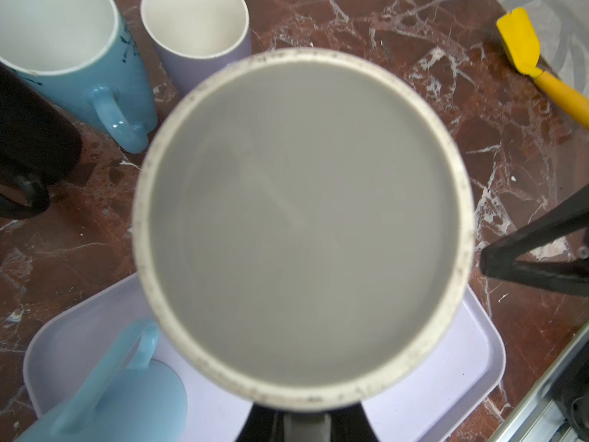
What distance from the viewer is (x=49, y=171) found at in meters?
0.241

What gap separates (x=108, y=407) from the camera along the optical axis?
15.5 centimetres

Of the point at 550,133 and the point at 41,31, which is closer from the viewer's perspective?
the point at 41,31

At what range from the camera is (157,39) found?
213mm

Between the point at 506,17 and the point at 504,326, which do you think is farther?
the point at 506,17

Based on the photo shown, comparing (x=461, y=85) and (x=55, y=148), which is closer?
(x=55, y=148)

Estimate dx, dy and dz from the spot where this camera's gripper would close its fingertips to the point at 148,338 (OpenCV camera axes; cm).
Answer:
(-12.6, 4.1, 12.1)

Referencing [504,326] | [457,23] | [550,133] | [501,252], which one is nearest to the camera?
[501,252]

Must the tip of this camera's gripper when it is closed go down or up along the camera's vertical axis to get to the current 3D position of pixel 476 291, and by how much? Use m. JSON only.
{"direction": "down", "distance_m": 0.026}

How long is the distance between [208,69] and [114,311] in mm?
216

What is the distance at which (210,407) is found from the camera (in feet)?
0.737

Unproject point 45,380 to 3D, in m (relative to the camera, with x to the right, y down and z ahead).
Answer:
(-0.201, 0.121, 0.214)

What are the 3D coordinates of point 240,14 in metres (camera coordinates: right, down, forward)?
(-0.047, -0.171, 0.222)

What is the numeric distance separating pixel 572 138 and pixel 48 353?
666mm

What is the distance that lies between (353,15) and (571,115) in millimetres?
346

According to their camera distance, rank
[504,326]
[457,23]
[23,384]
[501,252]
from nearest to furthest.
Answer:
[501,252] → [23,384] → [504,326] → [457,23]

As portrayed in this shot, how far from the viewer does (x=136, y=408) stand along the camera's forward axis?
0.552 feet

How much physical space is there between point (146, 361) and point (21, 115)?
20.3cm

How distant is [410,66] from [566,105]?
0.234 metres

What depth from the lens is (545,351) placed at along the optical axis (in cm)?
26.8

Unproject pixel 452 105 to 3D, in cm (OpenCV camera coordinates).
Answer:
(22.2, -15.1, 33.2)

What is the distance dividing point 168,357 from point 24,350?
0.116m

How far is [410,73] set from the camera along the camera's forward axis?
13.24 inches

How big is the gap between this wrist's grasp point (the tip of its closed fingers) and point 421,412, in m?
0.228

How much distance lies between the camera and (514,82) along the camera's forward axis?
0.355m

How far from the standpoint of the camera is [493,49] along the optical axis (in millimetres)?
365

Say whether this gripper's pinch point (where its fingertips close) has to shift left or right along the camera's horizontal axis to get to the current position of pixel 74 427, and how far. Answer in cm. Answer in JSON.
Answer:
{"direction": "left", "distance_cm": 11.9}
